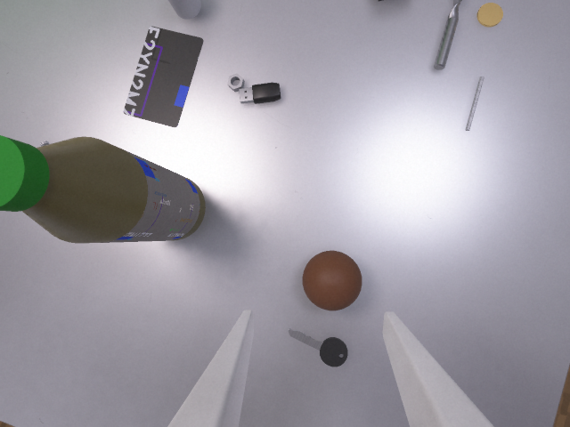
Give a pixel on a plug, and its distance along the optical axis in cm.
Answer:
[260, 93], 30.8 cm

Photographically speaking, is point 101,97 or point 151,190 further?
point 101,97

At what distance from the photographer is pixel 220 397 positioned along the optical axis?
121 mm

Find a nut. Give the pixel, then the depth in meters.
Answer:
[233,79], 0.317 meters

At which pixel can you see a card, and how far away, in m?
[163, 76], 0.325 m

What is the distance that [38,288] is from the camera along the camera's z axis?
325 mm

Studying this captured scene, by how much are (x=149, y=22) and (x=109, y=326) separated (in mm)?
280

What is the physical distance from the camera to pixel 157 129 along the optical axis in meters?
0.324

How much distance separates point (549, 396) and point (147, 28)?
0.464m

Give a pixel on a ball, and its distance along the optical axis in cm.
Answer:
[332, 280], 25.5 cm

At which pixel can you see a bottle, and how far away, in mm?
(97, 192), 175 mm

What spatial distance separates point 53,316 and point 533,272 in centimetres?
41.3

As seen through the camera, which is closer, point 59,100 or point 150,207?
point 150,207

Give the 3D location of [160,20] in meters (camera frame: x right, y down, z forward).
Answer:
(-0.115, -0.180, 0.330)

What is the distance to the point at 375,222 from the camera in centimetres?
30.0

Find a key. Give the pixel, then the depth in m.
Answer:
(325, 348), 0.294 m

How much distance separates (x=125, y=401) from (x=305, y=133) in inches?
11.11

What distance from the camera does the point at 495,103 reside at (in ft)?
0.974

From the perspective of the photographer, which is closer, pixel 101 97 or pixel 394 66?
pixel 394 66

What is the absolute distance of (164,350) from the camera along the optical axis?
31.0 centimetres

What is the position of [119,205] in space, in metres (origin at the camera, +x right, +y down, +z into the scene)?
(-0.086, -0.004, 0.186)

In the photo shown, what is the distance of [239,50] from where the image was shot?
321 mm

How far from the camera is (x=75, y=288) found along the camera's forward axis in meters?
0.322
